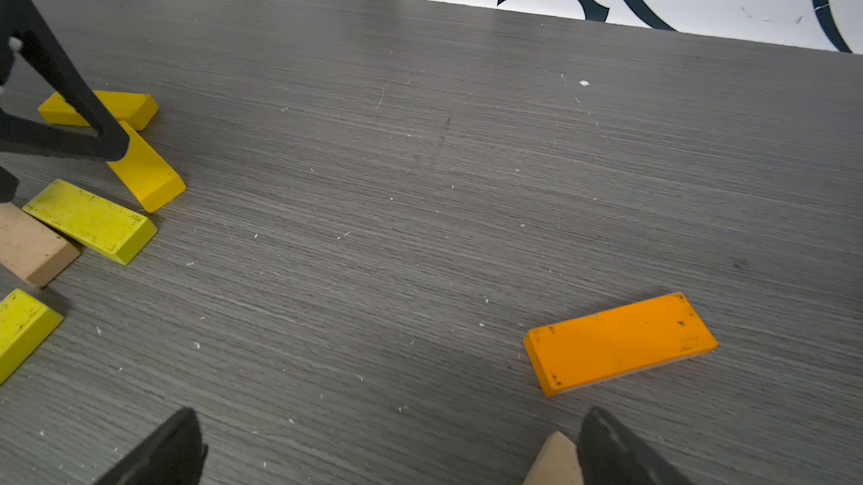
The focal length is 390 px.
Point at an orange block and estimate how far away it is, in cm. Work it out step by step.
Position in the image: (589, 349)
Edge pixels: (533, 365), (699, 318)
Apparent span = √((699 − 533)² + (365 − 318)²) = 173 px
Real span ≈ 9.0 cm
Distance from the camera = focal length × real span / apparent span = 390 × 9.0 / 173 = 20.3 cm
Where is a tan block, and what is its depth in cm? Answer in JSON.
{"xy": [7, 233], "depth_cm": 25.5}
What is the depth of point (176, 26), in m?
0.458
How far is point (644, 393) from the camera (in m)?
0.189
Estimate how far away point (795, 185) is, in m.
0.265
